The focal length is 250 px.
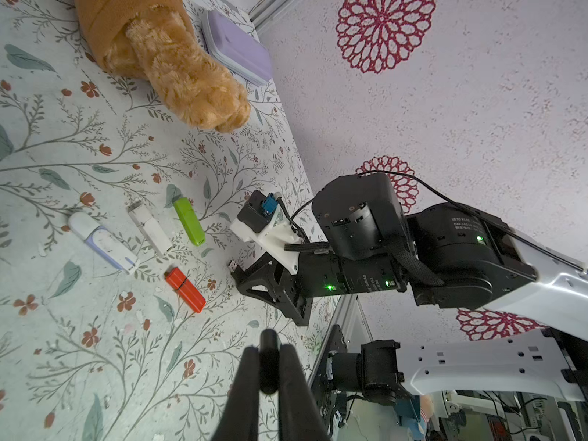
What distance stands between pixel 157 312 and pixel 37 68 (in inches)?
9.45

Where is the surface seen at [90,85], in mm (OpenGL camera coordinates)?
(-214, 133, -242)

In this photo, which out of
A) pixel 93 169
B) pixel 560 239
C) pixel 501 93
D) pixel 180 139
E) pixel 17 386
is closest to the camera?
pixel 17 386

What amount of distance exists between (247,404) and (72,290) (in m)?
0.212

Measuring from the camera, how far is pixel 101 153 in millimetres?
236

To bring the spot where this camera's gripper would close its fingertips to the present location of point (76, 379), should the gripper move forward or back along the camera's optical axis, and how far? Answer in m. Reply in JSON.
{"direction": "forward", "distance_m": 0.084}

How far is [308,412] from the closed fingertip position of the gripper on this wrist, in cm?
3.9

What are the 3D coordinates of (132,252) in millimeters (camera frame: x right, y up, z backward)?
(-166, -30, -240)

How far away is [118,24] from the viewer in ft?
0.680

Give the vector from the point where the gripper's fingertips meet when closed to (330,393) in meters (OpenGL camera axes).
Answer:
(0.076, -0.261, -0.388)

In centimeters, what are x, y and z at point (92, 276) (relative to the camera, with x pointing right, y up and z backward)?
(-17.8, -4.6, -20.5)

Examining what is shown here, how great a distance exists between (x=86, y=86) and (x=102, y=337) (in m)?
0.233

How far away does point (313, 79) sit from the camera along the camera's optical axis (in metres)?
0.687

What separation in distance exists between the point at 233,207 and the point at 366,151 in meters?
0.453

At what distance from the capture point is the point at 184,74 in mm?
220

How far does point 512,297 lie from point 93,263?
364 mm

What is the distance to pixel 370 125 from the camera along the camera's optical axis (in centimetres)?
67.5

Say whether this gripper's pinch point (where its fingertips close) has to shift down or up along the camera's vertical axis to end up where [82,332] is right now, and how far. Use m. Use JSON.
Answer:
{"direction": "down", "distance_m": 0.037}

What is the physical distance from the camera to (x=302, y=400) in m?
0.062

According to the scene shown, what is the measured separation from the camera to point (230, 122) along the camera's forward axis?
32.6 cm

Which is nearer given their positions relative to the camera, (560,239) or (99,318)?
(99,318)

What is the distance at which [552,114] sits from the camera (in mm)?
559

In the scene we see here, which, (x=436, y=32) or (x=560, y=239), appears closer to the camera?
(x=436, y=32)

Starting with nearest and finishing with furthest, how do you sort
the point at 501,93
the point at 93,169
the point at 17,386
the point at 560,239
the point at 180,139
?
1. the point at 17,386
2. the point at 93,169
3. the point at 180,139
4. the point at 501,93
5. the point at 560,239

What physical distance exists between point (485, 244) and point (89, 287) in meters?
0.342

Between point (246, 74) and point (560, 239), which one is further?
point (560, 239)

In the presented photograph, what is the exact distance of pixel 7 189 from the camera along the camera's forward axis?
16.9 centimetres
